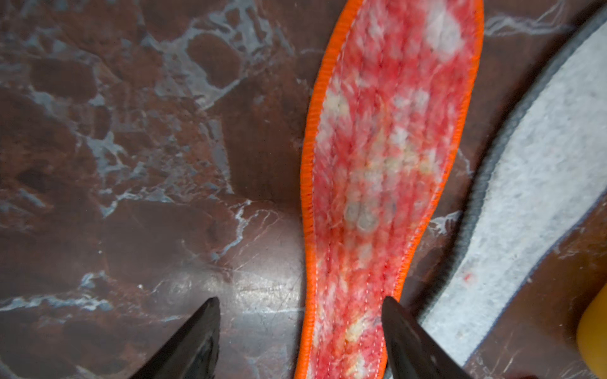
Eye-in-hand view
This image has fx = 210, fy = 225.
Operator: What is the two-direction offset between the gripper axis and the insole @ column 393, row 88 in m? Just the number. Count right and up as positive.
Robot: [0.038, 0.083]
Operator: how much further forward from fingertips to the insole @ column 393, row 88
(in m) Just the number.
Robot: 0.036
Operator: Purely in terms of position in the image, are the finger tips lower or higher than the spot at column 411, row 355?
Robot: higher
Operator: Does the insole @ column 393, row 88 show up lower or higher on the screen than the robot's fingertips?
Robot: higher
